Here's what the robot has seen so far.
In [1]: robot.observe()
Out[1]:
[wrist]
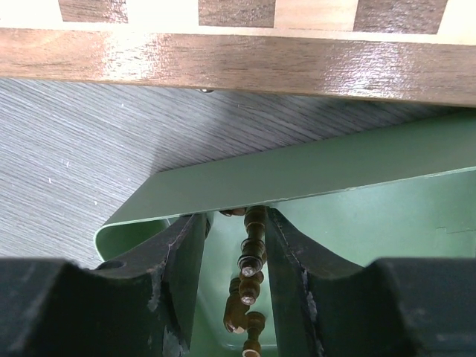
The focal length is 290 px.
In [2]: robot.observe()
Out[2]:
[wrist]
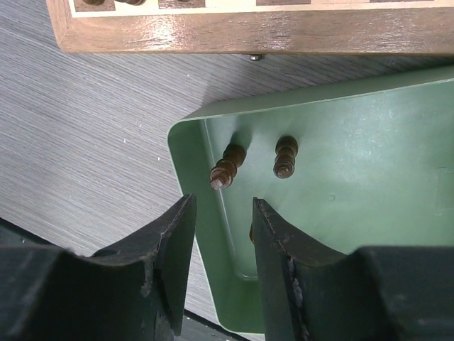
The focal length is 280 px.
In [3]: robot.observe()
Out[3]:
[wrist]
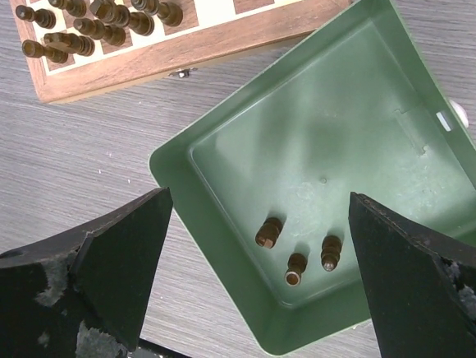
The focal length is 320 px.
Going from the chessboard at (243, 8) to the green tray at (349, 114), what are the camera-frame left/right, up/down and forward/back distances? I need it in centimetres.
Right 8 centimetres, down 8 centimetres, forward 2 centimetres.
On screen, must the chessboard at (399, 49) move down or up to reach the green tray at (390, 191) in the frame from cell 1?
Down.
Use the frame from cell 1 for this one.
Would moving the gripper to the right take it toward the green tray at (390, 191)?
Yes.
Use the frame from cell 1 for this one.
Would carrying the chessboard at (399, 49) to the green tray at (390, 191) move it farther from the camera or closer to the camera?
Farther.
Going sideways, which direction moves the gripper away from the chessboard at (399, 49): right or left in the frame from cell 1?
Left.
